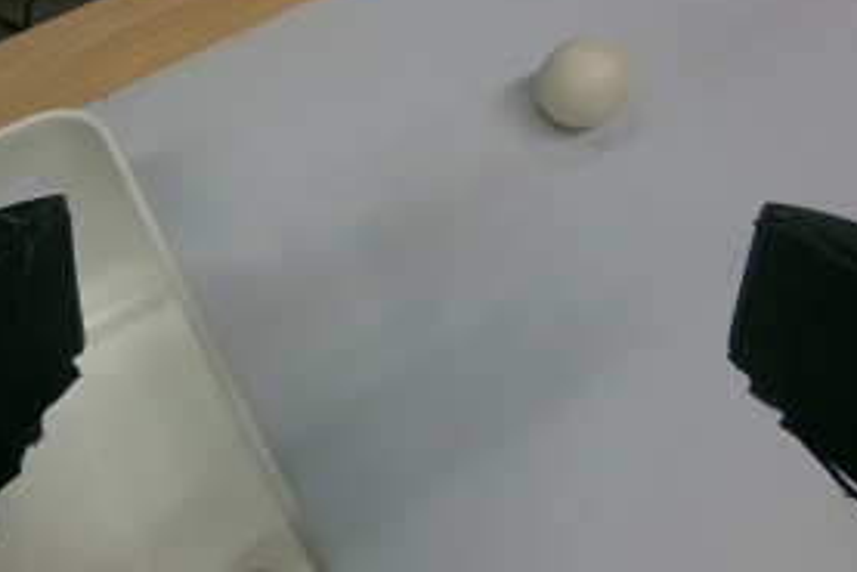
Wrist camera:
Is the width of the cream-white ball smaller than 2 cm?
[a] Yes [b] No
[b]
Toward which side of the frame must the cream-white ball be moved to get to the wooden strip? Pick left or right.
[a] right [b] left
[b]
